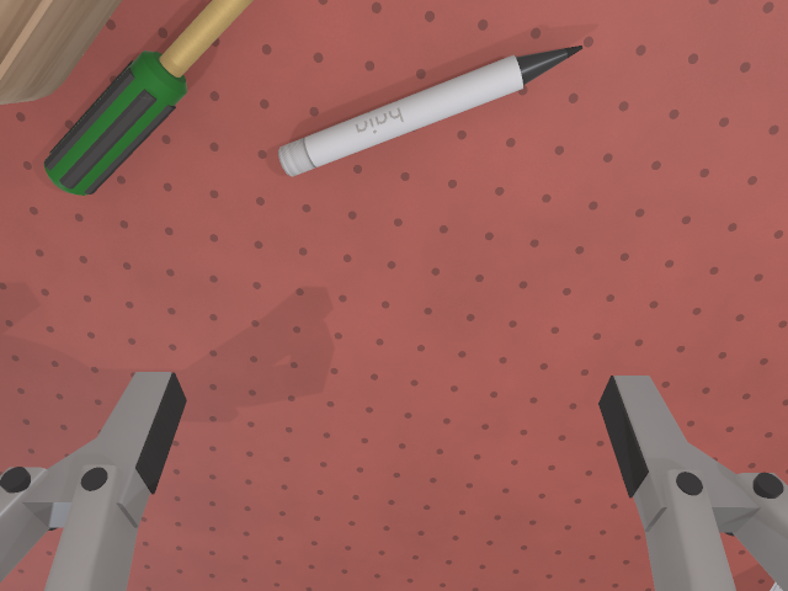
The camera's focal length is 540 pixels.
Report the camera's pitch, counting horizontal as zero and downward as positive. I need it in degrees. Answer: 66
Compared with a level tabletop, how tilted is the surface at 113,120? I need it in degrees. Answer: 8
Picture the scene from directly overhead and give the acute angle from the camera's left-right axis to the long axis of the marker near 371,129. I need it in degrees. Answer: 21
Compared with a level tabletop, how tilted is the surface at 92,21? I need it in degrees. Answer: 90
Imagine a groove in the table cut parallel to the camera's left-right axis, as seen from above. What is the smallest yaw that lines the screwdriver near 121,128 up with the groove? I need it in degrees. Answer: 40
